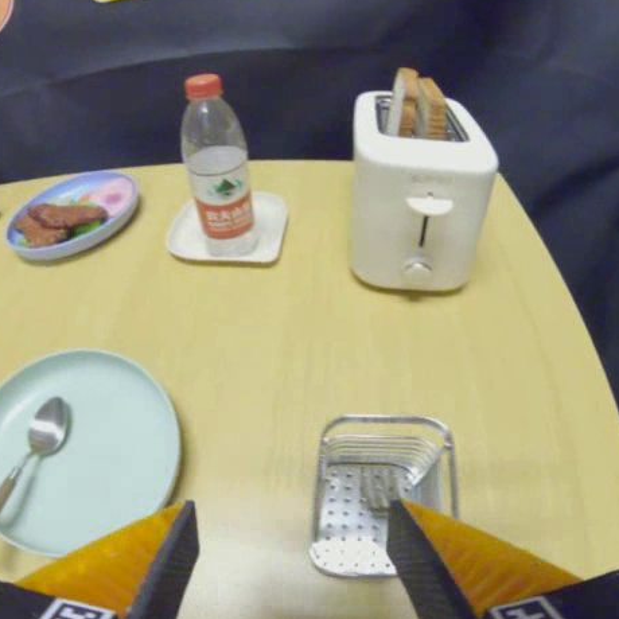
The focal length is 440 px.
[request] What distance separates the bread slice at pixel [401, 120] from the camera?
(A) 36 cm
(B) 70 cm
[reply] A
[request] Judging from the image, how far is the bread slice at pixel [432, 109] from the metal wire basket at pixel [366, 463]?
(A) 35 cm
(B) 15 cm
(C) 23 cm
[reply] A
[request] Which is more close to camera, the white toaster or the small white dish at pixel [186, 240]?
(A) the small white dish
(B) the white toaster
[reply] B
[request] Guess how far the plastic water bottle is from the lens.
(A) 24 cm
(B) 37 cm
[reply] B
